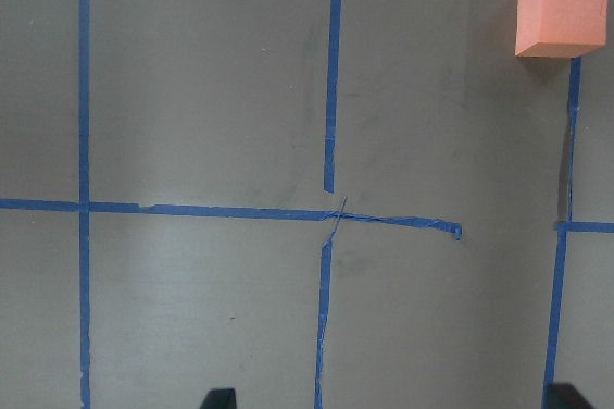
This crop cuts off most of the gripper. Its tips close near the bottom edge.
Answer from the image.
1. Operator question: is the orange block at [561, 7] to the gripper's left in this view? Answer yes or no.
No
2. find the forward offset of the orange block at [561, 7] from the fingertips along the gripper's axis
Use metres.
0.294 metres
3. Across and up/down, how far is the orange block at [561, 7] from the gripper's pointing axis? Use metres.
0.166 metres to the right and 0.207 metres up
